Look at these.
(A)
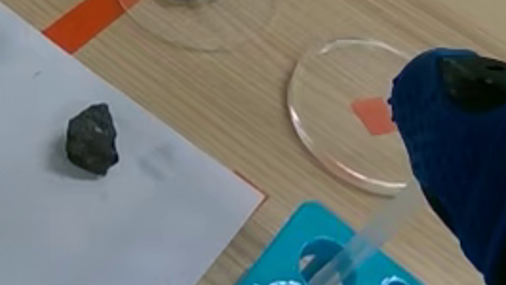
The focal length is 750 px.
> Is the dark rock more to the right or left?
left
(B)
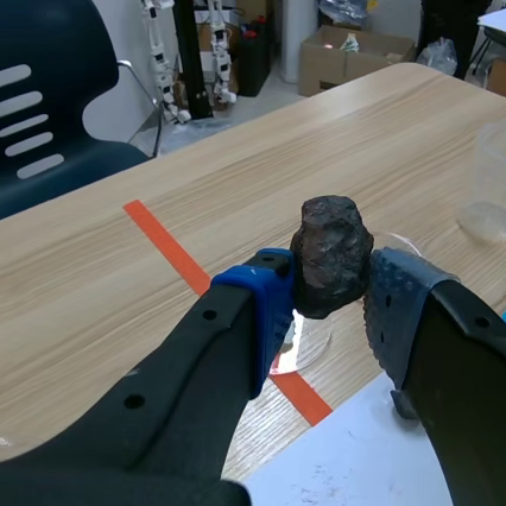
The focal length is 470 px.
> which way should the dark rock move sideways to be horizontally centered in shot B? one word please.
left
